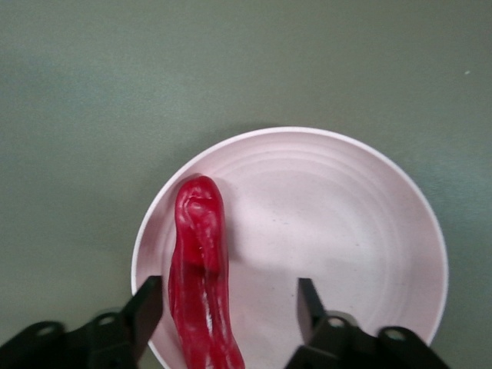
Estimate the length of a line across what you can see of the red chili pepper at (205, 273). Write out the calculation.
True size ≈ 3.6 cm
Edges: (169, 279), (228, 271)
Size in the image = √((228 - 169)² + (279 - 271)²) = 60 px
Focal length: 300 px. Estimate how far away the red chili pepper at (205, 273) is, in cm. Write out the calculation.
Distance from the camera = focal length × true size / size in the image = 300 × 3.6 / 60 = 18.0 cm
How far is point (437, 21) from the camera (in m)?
0.190
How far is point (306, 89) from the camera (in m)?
0.197
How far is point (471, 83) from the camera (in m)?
0.195
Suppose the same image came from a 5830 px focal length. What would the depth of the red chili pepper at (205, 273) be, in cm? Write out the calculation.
Distance from the camera = focal length × true size / size in the image = 5830 × 3.6 / 60 = 349.8 cm
